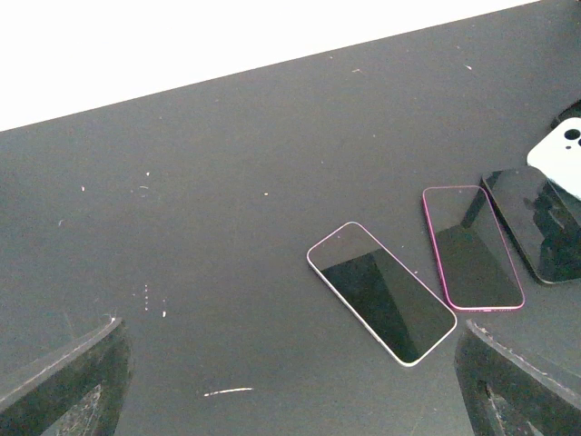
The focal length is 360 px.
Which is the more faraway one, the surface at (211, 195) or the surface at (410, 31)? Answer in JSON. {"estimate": "surface at (410, 31)"}
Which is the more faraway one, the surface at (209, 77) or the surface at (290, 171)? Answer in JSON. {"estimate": "surface at (209, 77)"}
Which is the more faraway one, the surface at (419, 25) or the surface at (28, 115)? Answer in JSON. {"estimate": "surface at (419, 25)"}
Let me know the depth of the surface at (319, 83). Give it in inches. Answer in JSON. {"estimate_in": 22.2}
